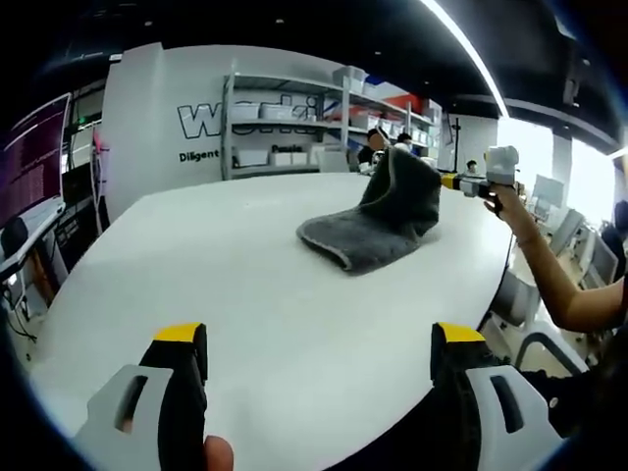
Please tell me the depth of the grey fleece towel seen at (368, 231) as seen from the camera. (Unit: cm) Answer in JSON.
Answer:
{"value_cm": 35.5}
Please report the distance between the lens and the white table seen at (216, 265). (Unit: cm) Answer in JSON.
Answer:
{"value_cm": 27.6}
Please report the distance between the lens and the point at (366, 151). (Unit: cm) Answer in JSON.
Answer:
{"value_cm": 231.4}
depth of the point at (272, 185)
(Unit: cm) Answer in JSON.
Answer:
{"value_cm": 86.0}
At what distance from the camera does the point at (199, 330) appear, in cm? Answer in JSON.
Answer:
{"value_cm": 8.9}
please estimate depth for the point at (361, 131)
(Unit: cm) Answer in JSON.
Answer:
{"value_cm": 287.4}
